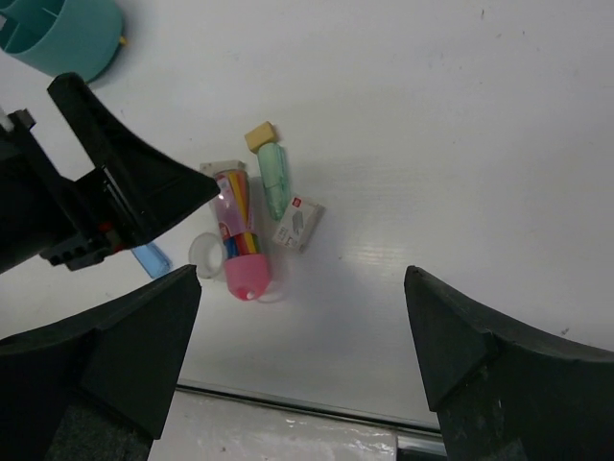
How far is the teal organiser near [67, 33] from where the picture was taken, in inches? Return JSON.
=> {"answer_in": 18.3}
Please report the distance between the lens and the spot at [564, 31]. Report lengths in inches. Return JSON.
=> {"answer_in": 12.7}
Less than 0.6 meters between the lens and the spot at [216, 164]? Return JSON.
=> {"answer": true}
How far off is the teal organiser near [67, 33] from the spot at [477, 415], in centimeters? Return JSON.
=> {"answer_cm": 59.0}
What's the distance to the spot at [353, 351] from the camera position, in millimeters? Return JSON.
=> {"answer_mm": 345}
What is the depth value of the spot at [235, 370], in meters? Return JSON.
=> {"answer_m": 0.387}
